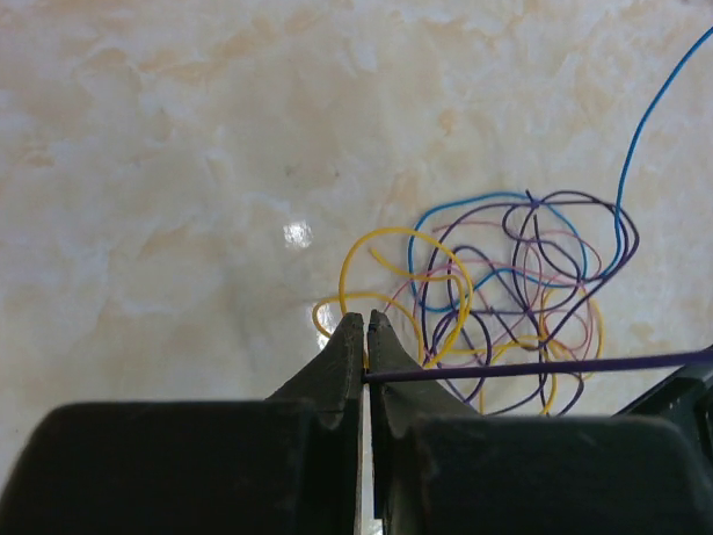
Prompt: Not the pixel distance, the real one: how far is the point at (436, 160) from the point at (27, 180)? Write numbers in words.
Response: eighteen centimetres

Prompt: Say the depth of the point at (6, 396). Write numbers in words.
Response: fifteen centimetres

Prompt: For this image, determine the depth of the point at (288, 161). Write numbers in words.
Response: twenty centimetres

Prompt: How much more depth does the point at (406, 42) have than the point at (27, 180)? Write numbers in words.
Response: eight centimetres

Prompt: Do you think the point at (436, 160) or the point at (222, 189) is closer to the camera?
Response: the point at (222, 189)

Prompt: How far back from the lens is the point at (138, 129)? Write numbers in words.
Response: seventeen centimetres

